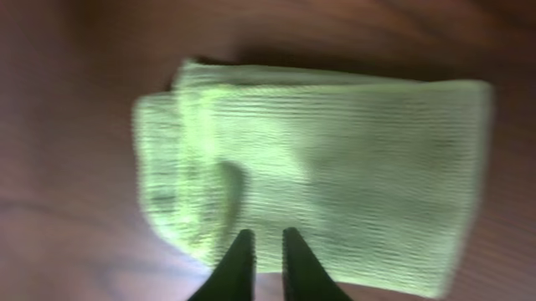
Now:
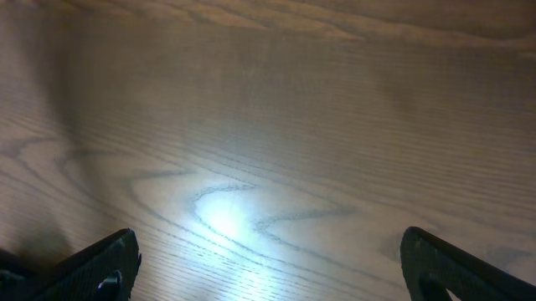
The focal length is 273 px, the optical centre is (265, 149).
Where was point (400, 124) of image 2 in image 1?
out of view
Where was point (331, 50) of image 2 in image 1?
out of view
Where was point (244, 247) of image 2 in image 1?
out of view
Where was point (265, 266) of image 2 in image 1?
out of view
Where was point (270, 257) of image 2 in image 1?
out of view
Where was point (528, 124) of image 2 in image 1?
out of view
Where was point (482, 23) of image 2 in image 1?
out of view
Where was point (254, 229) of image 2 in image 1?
out of view
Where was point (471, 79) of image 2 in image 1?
out of view
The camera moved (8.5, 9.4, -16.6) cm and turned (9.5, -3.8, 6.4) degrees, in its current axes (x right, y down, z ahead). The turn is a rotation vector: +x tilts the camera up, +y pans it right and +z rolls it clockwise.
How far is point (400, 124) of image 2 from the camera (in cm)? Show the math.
Same point in image 1: out of view, so can't triangulate
Depth by eye ~ 27.8 cm
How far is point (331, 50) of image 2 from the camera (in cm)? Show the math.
Same point in image 1: out of view, so can't triangulate
Depth by eye ~ 29.1 cm
